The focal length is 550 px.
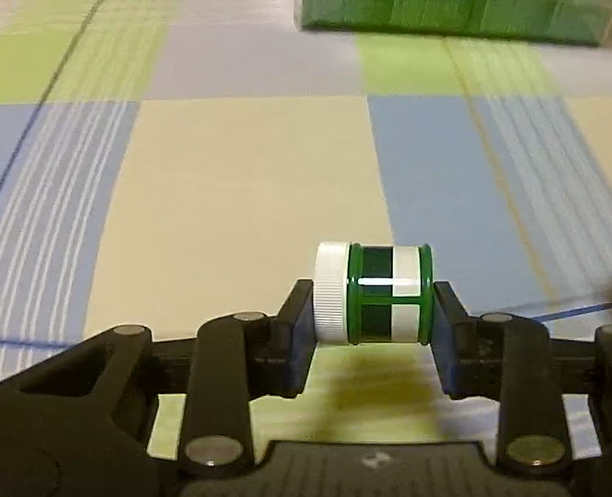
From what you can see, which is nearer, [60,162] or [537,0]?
[60,162]

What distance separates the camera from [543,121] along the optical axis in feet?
1.109

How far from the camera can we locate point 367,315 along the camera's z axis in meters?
0.140

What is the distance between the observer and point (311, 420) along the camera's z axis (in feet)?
0.700

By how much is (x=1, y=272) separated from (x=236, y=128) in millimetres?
159

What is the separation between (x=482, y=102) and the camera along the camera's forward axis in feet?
1.140

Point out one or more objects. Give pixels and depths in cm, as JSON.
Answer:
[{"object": "checked table", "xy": [213, 163], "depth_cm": 30.2}]

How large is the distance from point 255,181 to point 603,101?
0.877 feet

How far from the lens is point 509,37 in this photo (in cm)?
40.4

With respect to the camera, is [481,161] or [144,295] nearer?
[144,295]

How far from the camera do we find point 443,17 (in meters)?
0.381

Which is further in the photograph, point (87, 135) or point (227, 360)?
point (87, 135)

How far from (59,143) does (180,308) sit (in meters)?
0.141

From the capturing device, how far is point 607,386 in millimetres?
82

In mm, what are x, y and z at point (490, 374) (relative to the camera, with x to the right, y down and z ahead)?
(35, 25, 101)

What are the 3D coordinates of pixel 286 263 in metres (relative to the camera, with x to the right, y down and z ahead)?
(-0.010, 0.007, 0.261)

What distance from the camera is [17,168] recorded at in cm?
29.0

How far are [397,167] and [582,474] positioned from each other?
259 mm
